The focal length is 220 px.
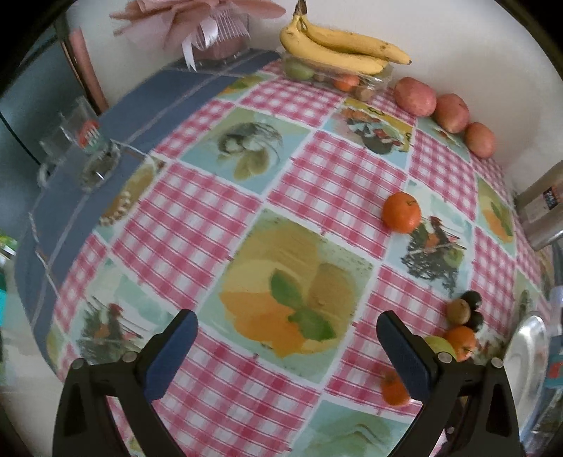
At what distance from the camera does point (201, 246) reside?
179 mm

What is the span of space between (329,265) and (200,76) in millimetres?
408

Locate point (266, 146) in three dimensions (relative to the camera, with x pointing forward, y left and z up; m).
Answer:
(0.221, 0.020, 0.112)

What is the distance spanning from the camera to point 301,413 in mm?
133

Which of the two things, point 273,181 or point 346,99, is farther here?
point 346,99

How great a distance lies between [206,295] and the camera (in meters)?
0.165

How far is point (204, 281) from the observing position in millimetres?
169

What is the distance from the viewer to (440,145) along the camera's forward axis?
247 mm

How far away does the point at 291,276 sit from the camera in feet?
0.572

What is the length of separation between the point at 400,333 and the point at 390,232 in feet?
0.440

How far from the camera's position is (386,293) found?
0.566 feet

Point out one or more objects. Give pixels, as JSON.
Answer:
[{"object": "pink bouquet", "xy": [210, 21]}, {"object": "glass mug", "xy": [79, 148]}]

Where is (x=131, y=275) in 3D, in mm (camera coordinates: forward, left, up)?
(164, 144, -27)

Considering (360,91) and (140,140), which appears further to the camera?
(360,91)

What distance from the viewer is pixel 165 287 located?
0.538 ft

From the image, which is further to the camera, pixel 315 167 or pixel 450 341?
pixel 315 167

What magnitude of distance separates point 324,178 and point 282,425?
229 mm

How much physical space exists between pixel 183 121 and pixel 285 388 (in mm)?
327
